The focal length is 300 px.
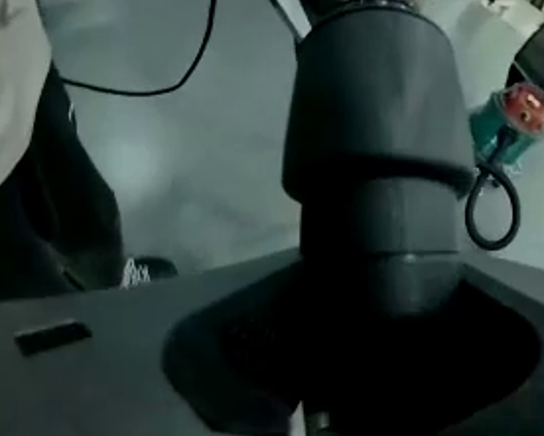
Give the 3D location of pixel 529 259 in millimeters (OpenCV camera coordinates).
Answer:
(1085, 280, 1054)

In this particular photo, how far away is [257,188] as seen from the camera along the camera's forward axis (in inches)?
44.44

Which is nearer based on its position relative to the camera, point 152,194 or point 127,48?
point 152,194

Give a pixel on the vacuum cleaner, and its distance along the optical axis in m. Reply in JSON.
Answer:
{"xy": [515, 123], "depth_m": 0.940}

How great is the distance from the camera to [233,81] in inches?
52.64

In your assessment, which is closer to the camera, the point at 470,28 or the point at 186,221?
the point at 186,221

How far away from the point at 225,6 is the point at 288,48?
0.523 meters

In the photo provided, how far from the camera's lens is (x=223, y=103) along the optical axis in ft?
4.188

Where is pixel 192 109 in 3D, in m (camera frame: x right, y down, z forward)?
(-0.351, -0.426, 1.247)

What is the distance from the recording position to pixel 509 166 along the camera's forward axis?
1.144m

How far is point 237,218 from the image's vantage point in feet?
3.524

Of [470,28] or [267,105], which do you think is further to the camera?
[470,28]

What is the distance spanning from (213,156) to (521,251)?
4.469ft

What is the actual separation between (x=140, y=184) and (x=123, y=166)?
10.2cm

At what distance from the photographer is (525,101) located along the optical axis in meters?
0.895

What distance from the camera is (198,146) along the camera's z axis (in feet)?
3.866

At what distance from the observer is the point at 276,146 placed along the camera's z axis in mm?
1218

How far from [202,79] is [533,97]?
1542 millimetres
